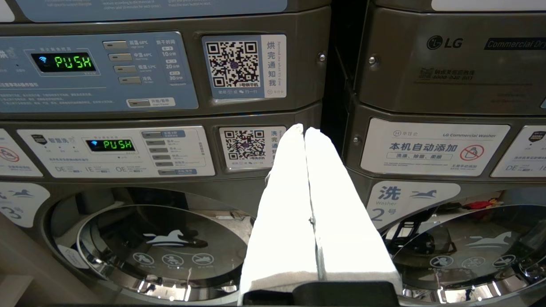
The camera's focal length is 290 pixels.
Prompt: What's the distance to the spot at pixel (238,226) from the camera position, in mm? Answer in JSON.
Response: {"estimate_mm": 641}

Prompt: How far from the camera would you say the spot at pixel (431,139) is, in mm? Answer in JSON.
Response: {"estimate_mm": 440}

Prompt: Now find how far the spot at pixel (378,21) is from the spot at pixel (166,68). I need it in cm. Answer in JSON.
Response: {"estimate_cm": 26.9}

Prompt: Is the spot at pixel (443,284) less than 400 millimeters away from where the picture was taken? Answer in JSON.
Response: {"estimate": false}

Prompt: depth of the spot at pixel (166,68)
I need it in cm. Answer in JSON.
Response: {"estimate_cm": 36.6}

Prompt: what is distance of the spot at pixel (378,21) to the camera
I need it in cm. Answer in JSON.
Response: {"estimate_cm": 35.3}

